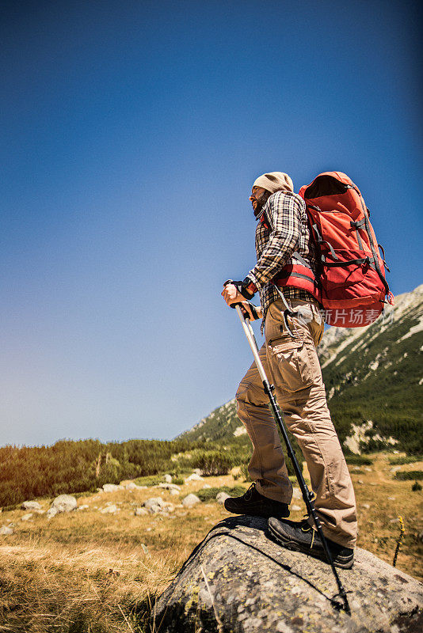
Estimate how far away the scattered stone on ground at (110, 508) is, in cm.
653.9
